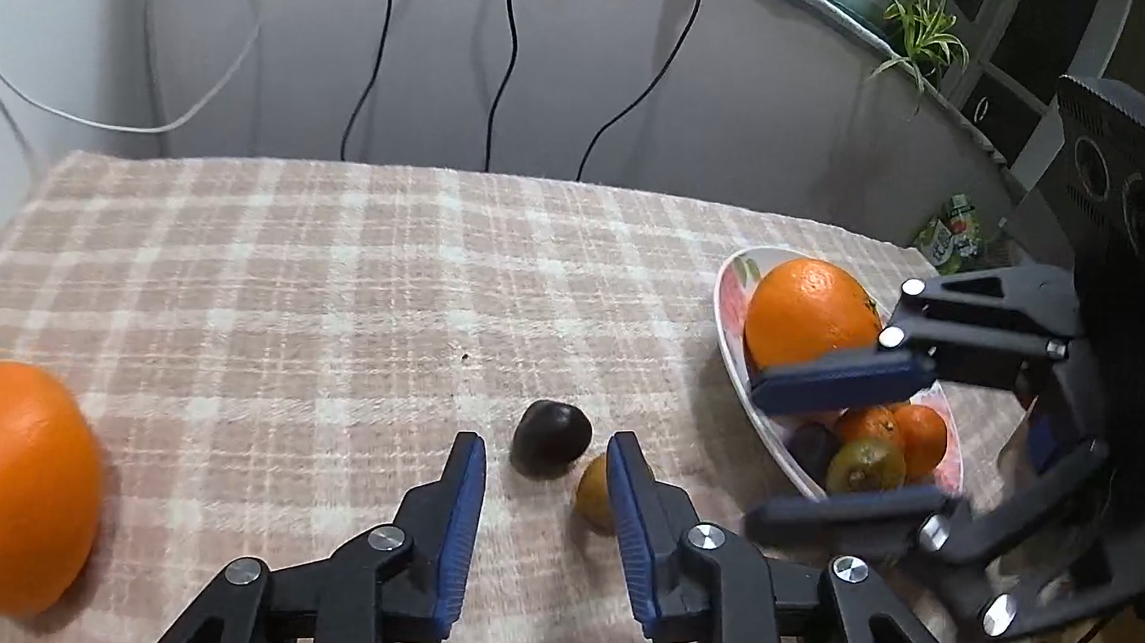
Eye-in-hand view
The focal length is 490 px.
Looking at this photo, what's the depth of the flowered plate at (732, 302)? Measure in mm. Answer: approximately 211 millimeters
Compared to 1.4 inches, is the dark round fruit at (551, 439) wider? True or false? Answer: false
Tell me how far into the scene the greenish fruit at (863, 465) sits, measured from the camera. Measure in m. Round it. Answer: approximately 0.15 meters
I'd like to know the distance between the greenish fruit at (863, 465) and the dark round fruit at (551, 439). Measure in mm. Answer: approximately 117 millimeters
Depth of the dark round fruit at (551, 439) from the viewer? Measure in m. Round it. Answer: approximately 0.15 meters
